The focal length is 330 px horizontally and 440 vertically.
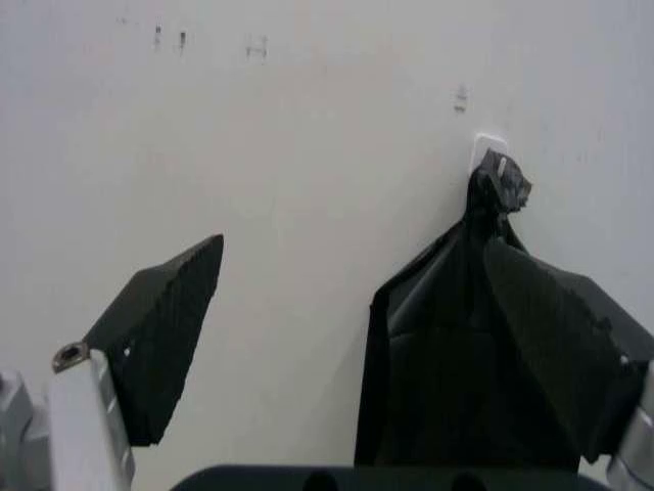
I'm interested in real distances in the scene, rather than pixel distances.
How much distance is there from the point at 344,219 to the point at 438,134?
15.9 cm

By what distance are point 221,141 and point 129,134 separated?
117 mm

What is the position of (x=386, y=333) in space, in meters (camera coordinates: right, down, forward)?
(0.075, 0.078, 0.410)

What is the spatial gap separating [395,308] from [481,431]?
0.192 metres

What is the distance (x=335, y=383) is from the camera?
1.561 ft

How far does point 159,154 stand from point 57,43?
0.156 metres

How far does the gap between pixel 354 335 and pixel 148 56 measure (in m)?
0.387

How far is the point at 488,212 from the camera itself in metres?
0.443

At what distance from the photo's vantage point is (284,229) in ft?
1.487

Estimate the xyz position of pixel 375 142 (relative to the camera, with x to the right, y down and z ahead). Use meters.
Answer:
(0.068, -0.109, 0.456)

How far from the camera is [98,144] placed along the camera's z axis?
422 millimetres

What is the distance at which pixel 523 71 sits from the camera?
468mm

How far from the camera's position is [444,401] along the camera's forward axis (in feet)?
1.506

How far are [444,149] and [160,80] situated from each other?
15.16 inches

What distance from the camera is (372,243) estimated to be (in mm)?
466

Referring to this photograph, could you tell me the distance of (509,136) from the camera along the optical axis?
473 mm

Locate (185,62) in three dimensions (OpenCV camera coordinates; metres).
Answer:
(-0.182, -0.180, 0.426)

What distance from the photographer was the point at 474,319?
46.5 cm
